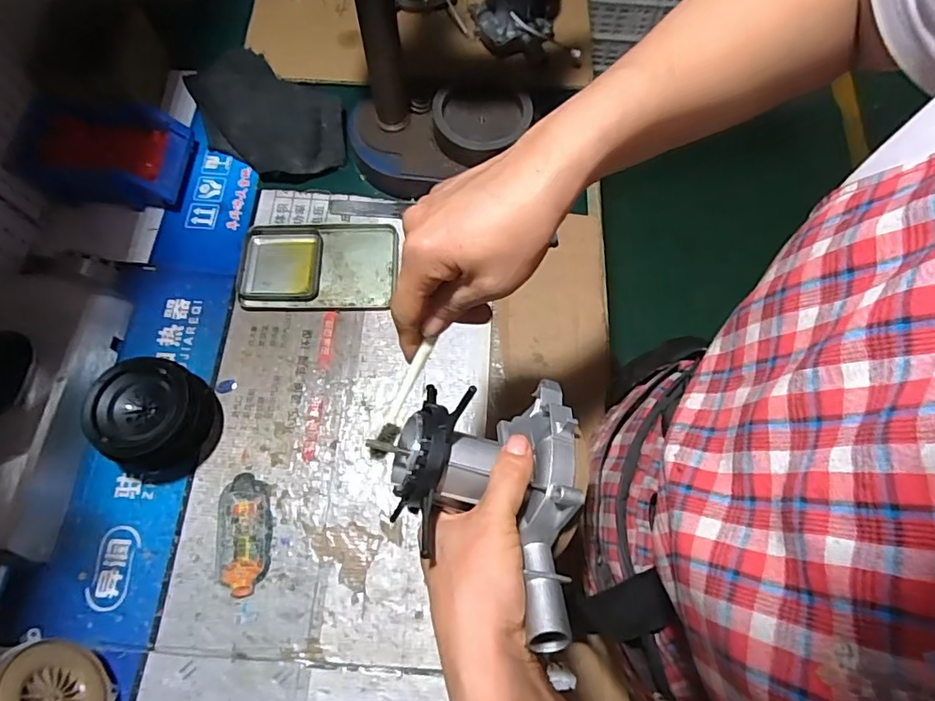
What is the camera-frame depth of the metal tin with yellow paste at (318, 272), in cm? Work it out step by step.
Edge pixels: (240, 267), (397, 267)
Actual span across the line of sight ≈ 19.5 cm
Span in pixels = 397 − 240 = 157 px
Focal length ≈ 530 px
Distance from the camera = focal length × actual span / span in pixels = 530 × 19.5 / 157 = 65.8 cm
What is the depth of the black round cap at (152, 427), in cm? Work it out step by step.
Edge pixels: (82, 419), (223, 419)
Actual span across the line of sight ≈ 14.9 cm
Span in pixels = 223 − 82 = 141 px
Distance from the camera = focal length × actual span / span in pixels = 530 × 14.9 / 141 = 56.0 cm
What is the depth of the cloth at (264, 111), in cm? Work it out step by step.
Edge pixels: (185, 76), (345, 162)
Actual span across the line of sight ≈ 24.3 cm
Span in pixels = √((345 − 185)² + (162 − 76)²) = 182 px
Distance from the camera = focal length × actual span / span in pixels = 530 × 24.3 / 182 = 70.8 cm
